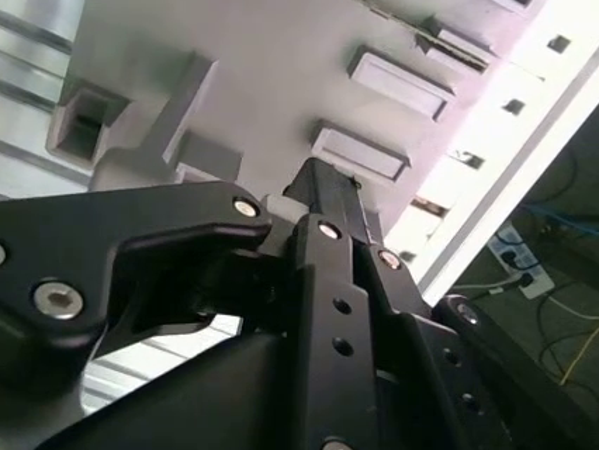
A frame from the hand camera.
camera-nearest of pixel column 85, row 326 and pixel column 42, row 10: pixel column 85, row 326
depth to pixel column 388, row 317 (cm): 11.0
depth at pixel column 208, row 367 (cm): 8.0
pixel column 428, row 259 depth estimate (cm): 38.5
